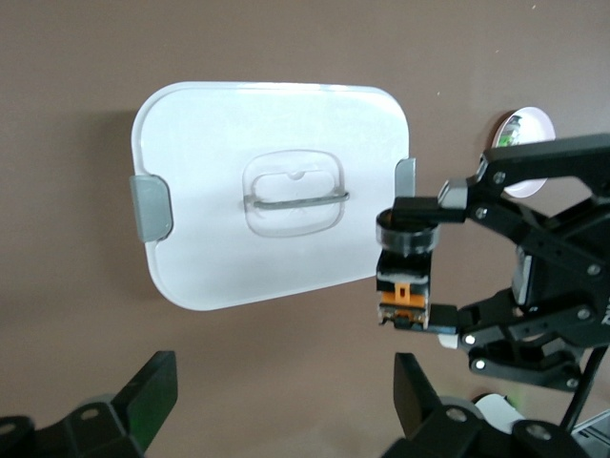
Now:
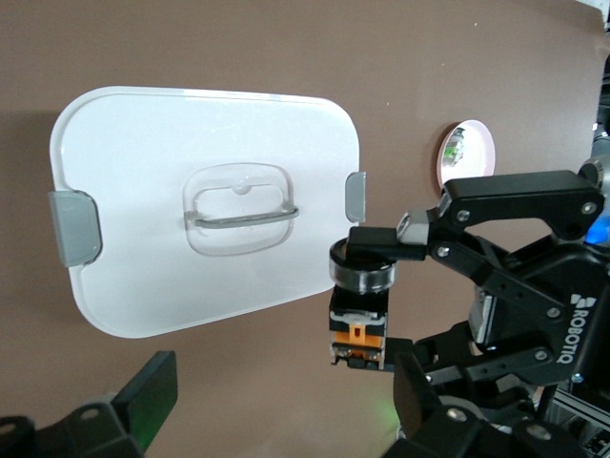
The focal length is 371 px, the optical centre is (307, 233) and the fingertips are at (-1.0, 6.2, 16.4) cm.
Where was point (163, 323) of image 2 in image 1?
[226, 298]
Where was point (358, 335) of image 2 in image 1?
[404, 295]
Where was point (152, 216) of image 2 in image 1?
[215, 198]
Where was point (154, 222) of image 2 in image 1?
[217, 204]
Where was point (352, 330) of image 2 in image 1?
[397, 290]
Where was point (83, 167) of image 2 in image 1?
[158, 154]
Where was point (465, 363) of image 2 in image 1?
[507, 322]
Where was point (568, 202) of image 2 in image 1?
[603, 161]
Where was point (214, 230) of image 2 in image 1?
[271, 211]
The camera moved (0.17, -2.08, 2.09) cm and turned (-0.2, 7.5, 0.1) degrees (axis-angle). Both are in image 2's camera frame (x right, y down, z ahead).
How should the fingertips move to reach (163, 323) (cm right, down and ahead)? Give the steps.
Same point in image 1: (226, 298)
Lens distortion: small
Corrected for the turn = (226, 298) rotated by (0.2, -7.5, -0.1) degrees = (174, 299)
Disparity in y = 299 - 323 = -24 px
Pixels from centre = 299 - 233 = 66 px
Depth = (focal length * move down - pixels from centre * move ahead) / disparity = (371 * (-2.08) - 66 * 2.09) / (-24) = (-771.68 - 137.94) / (-24) = -909.62 / (-24) = 37.9 cm
Right of the camera ~ -14.9 cm
Down from the camera ~ 9.3 cm
From the fingertips = (right, down, depth) - fingertips = (-14.9, 9.3, 37.9) - (-1.0, 6.2, 16.4) = (-13.9, 3.1, 21.5) cm
Between the fingers? no
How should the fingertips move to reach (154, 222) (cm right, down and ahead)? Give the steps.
Same point in image 1: (217, 204)
Lens distortion: small
Corrected for the turn = (217, 204) rotated by (0.2, -7.5, -0.1) degrees = (163, 202)
Disparity in y = 202 - 222 = -20 px
Pixels from centre = 202 - 233 = -31 px
Depth = (focal length * move down - pixels from centre * move ahead) / disparity = (371 * (-2.08) - (-31) * 2.09) / (-20) = (-771.68 - (-64.79)) / (-20) = -706.89 / (-20) = 35.3 cm
Right of the camera = (x - centre x) * depth / focal length = (154 - 307) * 35.3 / 371 = -14.6 cm
Down from the camera = (y - centre y) * depth / focal length = (222 - 233) * 35.3 / 371 = -1.0 cm
From the fingertips = (right, down, depth) - fingertips = (-14.6, -1.0, 35.3) - (-1.0, 6.2, 16.4) = (-13.6, -7.2, 18.9) cm
Between the fingers? no
